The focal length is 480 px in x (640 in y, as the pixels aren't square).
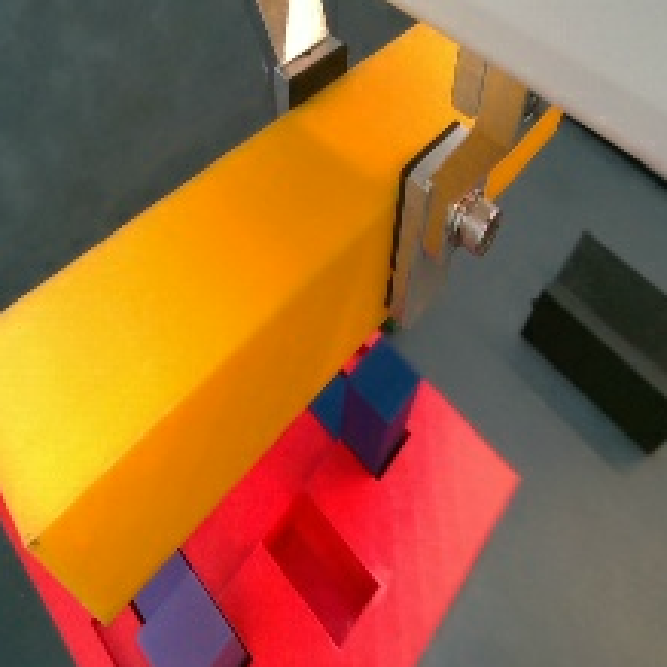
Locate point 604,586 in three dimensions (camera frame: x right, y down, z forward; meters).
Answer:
(0.186, 0.130, 0.325)

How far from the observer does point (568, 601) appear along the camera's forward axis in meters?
0.320

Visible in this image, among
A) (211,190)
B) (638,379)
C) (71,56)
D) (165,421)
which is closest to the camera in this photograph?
(165,421)

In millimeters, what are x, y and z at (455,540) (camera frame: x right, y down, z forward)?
(71, 91, 279)

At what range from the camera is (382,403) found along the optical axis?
253 mm

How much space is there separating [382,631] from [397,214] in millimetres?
192

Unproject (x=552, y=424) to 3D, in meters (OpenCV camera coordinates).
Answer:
(0.173, 0.054, 0.375)

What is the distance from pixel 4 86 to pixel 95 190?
0.079 meters

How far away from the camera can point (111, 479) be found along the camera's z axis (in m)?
0.089

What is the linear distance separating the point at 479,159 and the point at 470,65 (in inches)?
0.68

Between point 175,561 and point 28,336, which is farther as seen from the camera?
point 175,561

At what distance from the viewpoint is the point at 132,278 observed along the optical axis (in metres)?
0.110

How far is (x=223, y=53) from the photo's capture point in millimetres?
443

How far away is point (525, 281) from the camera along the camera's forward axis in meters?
0.435

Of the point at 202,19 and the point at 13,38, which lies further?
the point at 202,19

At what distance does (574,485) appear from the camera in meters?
0.355

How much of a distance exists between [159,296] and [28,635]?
0.280 m

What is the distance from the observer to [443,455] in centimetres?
30.1

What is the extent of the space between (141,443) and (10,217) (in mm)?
346

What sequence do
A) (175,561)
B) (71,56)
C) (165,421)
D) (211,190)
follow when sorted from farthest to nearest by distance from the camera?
(71,56), (175,561), (211,190), (165,421)

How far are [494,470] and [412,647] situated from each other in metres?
0.096

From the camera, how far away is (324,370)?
0.460 feet

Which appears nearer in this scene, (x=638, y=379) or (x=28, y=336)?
(x=28, y=336)
